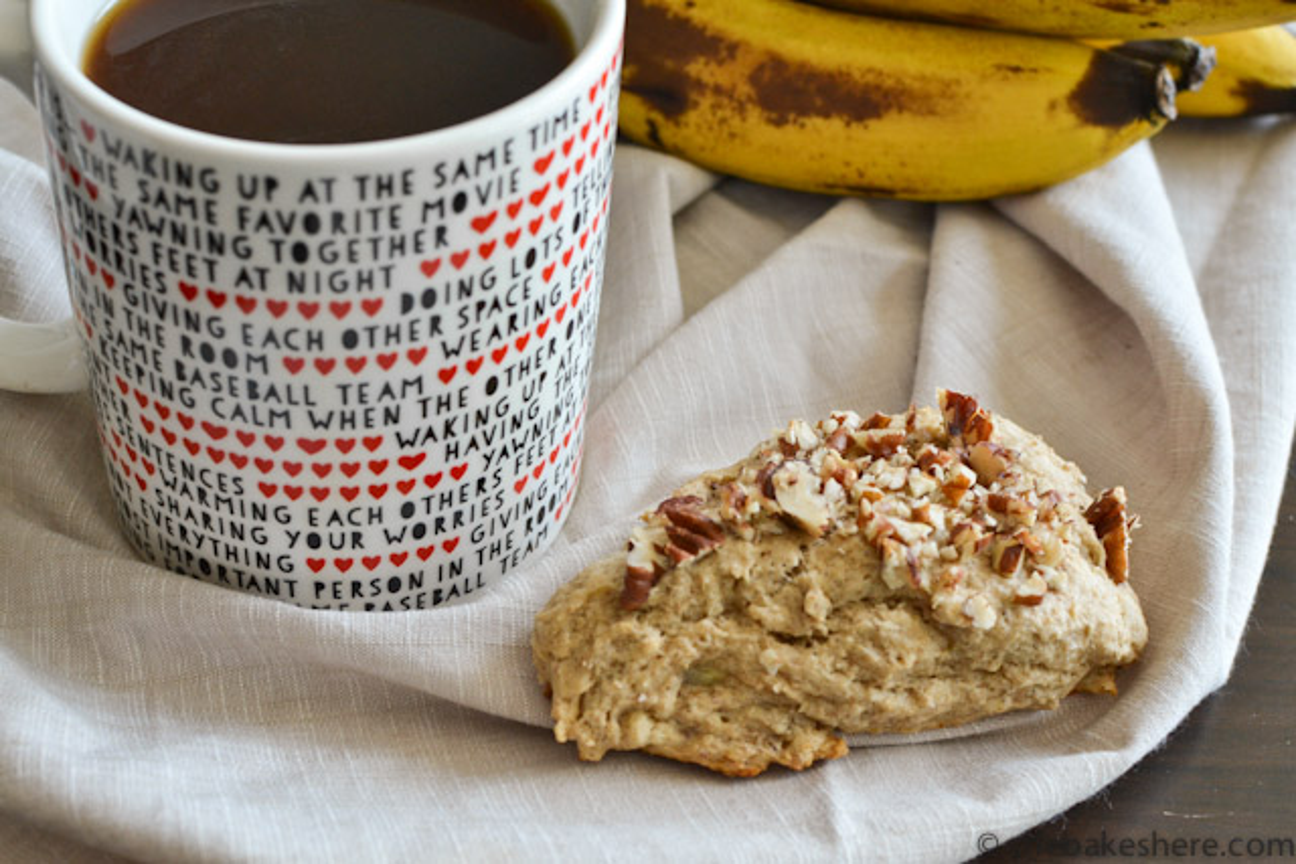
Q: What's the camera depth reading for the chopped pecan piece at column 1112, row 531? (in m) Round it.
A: 0.41 meters
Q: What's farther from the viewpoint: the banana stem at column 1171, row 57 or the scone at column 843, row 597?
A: The banana stem
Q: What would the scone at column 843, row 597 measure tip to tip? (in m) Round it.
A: 0.10 meters
